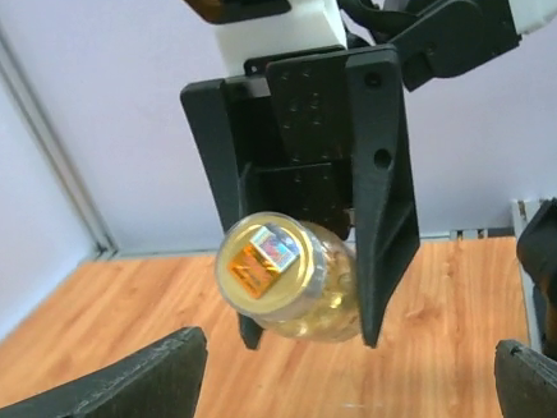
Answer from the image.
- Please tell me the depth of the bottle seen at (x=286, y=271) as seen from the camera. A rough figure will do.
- 180 millimeters
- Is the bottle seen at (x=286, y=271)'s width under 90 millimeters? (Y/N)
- Y
